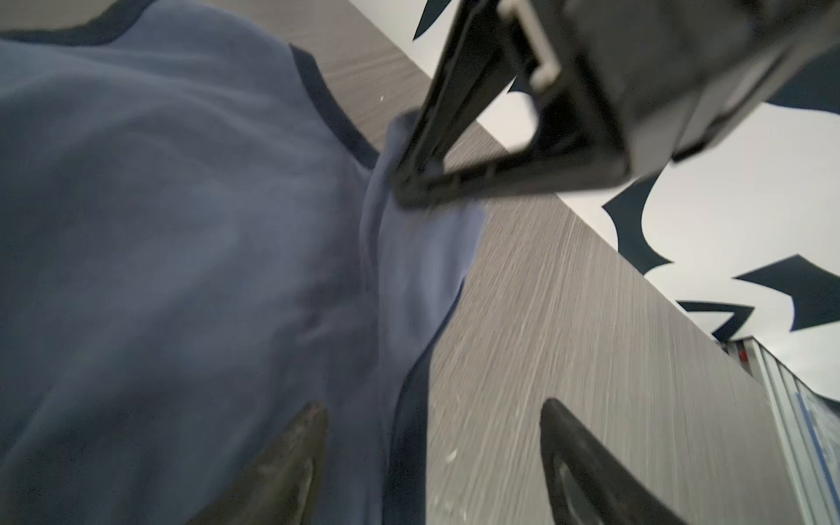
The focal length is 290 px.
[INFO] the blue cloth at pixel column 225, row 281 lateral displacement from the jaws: 9.9 centimetres to the left.
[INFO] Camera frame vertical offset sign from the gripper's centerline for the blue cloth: Up.
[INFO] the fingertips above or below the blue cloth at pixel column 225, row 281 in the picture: Below.
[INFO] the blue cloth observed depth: 14.5 centimetres.
